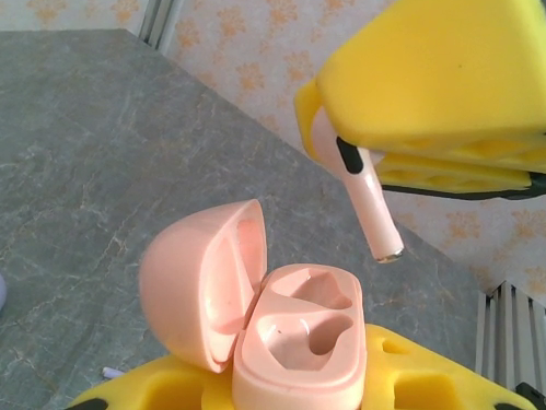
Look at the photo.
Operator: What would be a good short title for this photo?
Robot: Pink earbud above its open case
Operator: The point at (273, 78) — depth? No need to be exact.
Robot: 0.72 m or so.
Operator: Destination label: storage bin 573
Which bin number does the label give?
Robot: Bin 573
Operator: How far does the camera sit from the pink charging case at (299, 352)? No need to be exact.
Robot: Its depth is about 0.07 m.
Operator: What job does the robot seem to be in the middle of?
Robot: Putting an earbud in or taking it out of its case
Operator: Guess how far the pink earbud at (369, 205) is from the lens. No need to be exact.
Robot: About 0.08 m from the camera.
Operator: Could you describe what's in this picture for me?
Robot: A yellow gripper at the upper right holds a pink earbud with a short stem, while yellow fingers at the bottom hold an open pink charging case with empty slots. Behind them is a grey marbled surface, with floral-patterned wallpaper beyond it.
